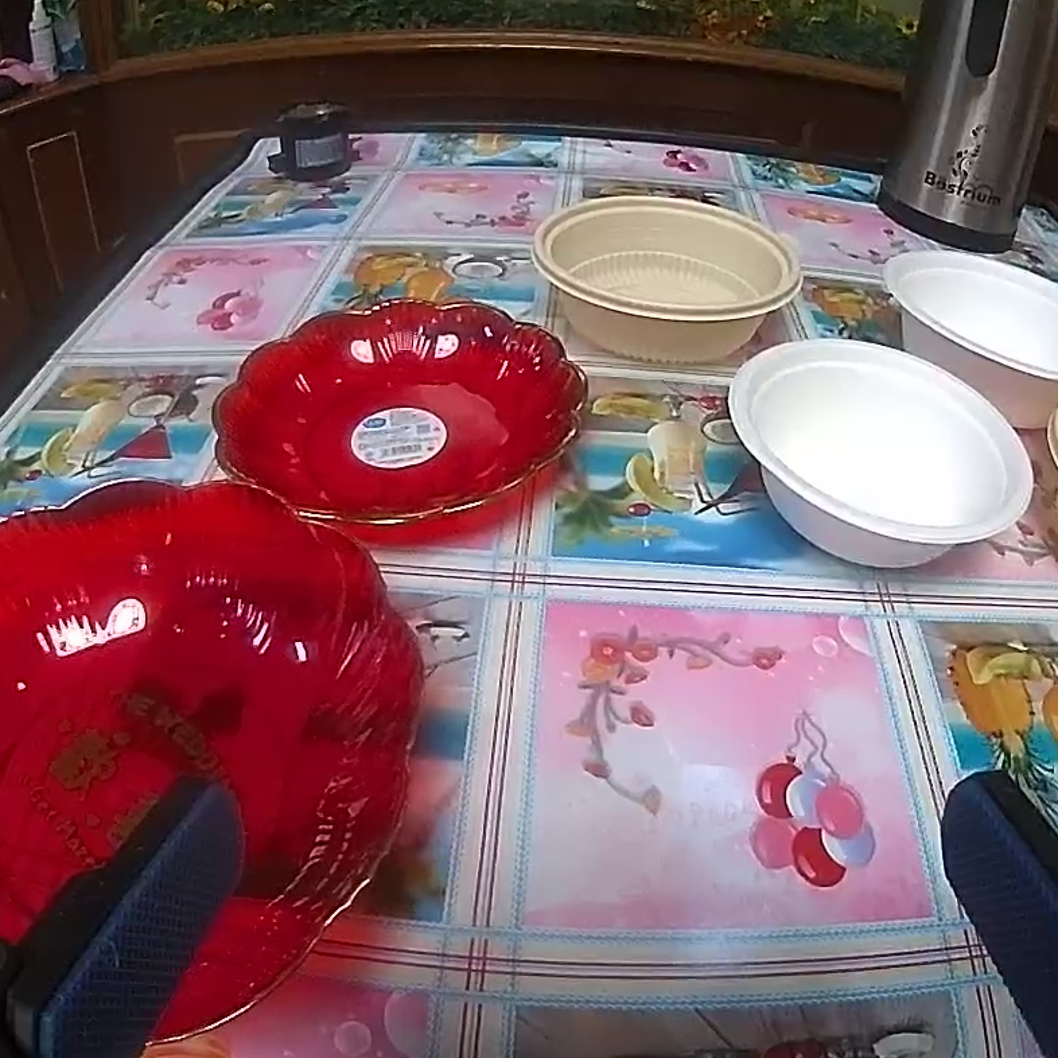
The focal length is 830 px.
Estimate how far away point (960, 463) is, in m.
0.34
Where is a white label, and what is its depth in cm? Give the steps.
Position in the image: (403, 435)
Opposite edges: (354, 453), (442, 423)
Size in pixels = sqrt((442 - 354)^2 + (453 - 423)^2) = 93 px
True size ≈ 4.3 cm
Depth = focal length * true size / size in pixels = 830 * 4.3 / 93 = 38.4 cm
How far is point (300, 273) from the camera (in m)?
0.49
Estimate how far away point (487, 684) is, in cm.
27.7
